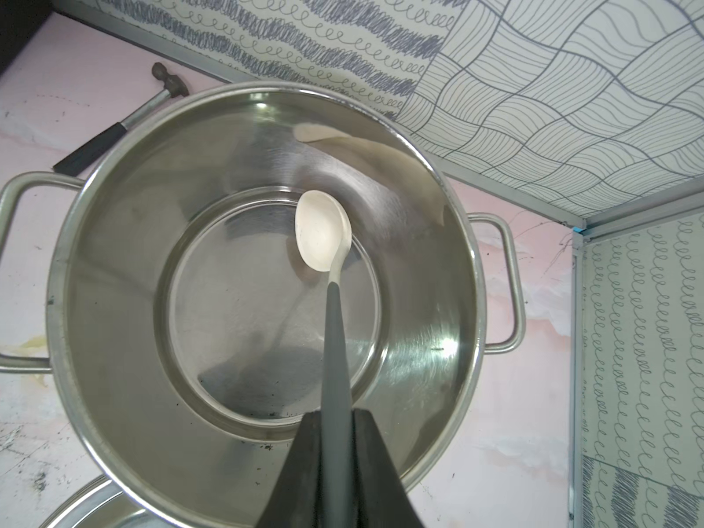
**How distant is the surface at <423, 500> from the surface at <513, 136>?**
438 mm

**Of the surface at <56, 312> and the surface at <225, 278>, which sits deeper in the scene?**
the surface at <225, 278>

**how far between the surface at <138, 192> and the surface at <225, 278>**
144 mm

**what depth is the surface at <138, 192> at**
192 mm

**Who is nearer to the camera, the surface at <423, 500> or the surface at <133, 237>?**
the surface at <133, 237>

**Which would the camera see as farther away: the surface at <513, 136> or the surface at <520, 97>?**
the surface at <513, 136>

